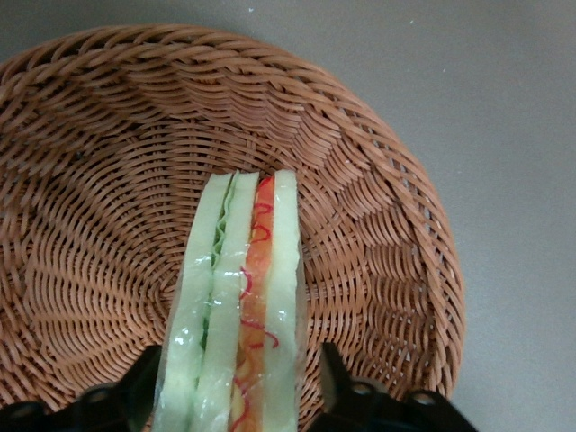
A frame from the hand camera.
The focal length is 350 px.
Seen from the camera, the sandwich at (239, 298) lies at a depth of 140mm.
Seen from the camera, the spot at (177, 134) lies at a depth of 198mm.
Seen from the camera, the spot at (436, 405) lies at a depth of 102mm.
